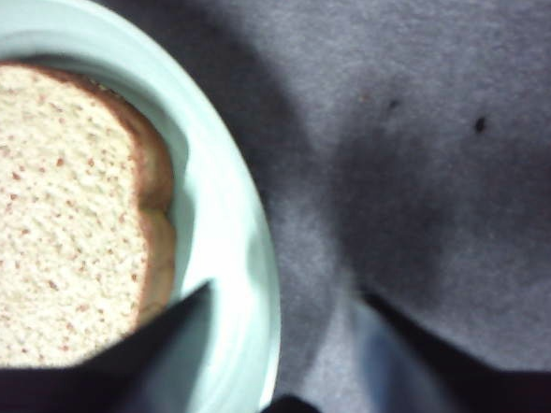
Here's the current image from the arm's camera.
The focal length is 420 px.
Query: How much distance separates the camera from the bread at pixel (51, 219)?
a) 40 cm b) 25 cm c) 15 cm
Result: c
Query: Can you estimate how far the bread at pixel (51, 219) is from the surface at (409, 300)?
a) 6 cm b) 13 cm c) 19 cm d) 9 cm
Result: b
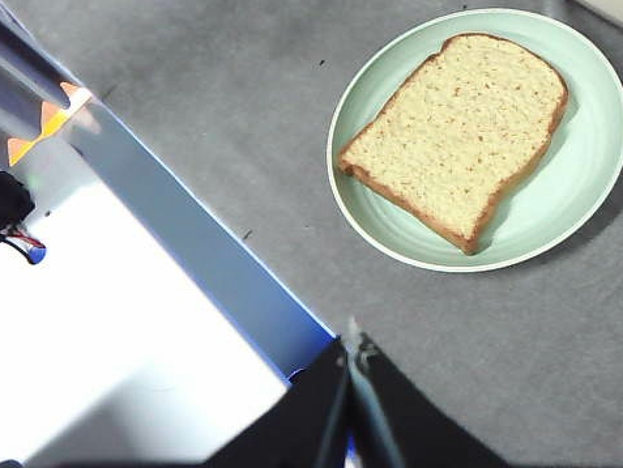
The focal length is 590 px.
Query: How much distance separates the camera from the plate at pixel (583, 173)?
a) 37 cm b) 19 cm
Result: a
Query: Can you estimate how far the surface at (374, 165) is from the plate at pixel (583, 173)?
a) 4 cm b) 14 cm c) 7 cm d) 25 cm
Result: b
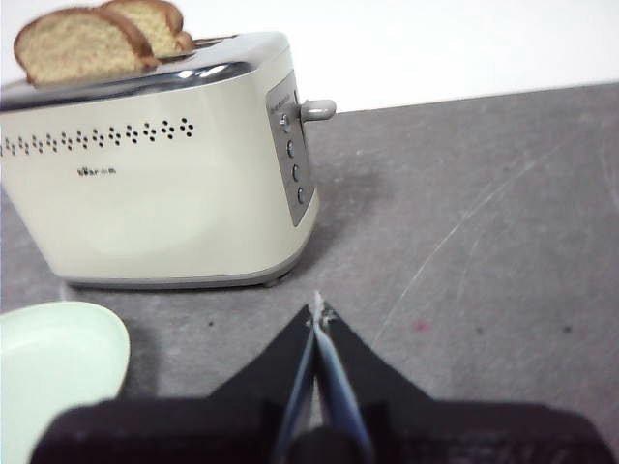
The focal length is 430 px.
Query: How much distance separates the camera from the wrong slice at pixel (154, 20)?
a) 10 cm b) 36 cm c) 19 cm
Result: b
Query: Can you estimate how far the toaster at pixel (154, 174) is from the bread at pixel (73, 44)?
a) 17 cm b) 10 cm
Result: b
